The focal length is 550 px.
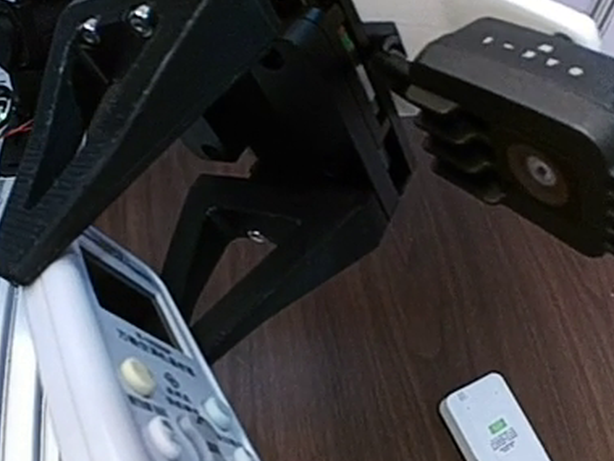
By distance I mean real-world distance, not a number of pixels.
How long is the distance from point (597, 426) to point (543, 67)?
1.328ft

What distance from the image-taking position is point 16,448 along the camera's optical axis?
0.302m

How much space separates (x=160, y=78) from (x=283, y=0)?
4.3 centimetres

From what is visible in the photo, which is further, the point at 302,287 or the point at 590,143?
the point at 302,287

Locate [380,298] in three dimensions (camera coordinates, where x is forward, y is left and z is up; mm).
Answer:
(428, -58, -53)

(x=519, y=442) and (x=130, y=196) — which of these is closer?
(x=519, y=442)

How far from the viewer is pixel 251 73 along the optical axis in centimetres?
14.1

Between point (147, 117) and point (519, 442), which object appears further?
point (519, 442)

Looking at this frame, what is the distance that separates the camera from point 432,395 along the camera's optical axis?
384 millimetres

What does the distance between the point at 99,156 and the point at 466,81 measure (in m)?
0.070

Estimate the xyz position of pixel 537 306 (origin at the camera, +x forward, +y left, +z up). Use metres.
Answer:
(0.452, -0.204, -0.064)

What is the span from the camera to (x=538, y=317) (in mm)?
446

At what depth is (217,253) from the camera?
17.4cm

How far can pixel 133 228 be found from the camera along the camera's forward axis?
1.406 feet

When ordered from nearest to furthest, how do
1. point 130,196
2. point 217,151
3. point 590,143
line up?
point 590,143 → point 217,151 → point 130,196

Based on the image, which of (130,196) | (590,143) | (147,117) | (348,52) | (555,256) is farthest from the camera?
(555,256)

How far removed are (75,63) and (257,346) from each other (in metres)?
0.289

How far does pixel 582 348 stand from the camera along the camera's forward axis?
0.434 metres

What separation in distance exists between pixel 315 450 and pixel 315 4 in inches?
11.63

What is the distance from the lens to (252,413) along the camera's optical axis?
1.157 ft

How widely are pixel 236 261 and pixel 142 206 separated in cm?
9.6

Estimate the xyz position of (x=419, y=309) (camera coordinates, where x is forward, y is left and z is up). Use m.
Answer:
(0.428, -0.090, -0.062)

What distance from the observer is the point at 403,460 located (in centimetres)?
34.9
